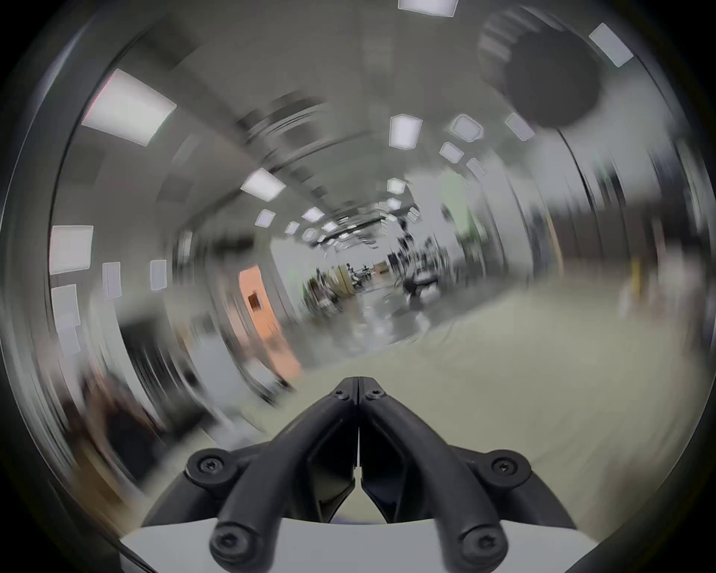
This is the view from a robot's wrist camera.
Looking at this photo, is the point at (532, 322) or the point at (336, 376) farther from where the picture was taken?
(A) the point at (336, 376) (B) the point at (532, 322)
A
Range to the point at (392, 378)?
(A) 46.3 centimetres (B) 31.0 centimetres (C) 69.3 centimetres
C
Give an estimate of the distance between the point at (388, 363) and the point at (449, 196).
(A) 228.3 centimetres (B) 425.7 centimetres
B
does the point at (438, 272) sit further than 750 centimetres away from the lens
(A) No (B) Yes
A
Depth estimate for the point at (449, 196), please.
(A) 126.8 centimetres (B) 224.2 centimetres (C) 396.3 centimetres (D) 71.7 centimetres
C
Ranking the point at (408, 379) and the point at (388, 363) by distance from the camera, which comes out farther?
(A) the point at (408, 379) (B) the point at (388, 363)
B
